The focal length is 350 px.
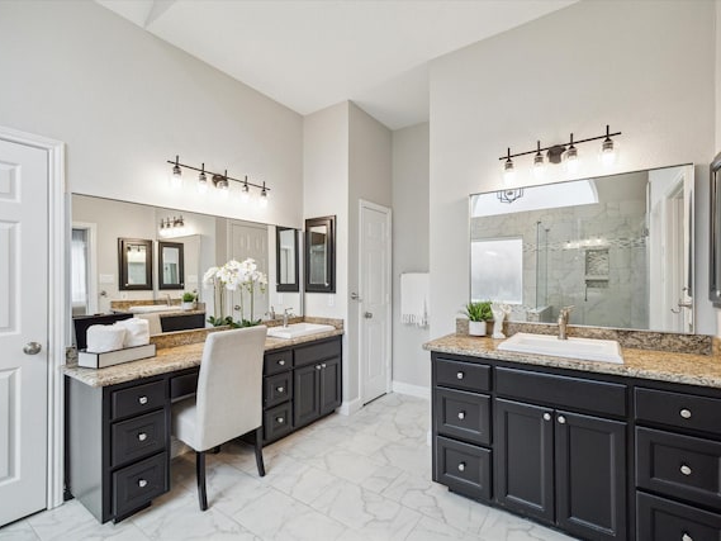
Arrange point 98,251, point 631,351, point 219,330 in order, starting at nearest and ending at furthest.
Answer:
point 631,351 < point 98,251 < point 219,330

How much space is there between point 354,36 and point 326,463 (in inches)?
124

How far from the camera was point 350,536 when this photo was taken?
1822mm

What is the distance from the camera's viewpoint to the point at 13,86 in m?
2.00

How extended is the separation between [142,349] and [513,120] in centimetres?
293

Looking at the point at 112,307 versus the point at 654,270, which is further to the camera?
the point at 112,307

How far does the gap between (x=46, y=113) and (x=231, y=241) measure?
4.58 ft

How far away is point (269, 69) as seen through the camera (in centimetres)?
299

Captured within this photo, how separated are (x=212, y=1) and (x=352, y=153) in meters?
1.62

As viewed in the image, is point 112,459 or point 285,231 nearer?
point 112,459

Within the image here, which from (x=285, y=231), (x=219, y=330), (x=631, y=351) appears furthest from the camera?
(x=285, y=231)

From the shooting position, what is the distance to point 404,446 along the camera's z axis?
2787 mm

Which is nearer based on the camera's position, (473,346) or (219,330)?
(473,346)

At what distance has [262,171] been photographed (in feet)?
11.2

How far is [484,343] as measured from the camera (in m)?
2.17

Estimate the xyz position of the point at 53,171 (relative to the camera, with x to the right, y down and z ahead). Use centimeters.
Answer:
(-179, -58, 212)

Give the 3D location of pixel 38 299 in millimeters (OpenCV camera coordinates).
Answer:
(-1834, 166, 2078)

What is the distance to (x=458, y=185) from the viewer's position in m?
2.66

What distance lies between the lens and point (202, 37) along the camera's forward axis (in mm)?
2610

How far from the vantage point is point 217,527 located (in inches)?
75.5

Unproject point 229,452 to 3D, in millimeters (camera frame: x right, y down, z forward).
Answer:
(-1002, 1414, 2742)

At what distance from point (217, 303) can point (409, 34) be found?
102 inches

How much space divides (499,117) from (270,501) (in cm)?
298
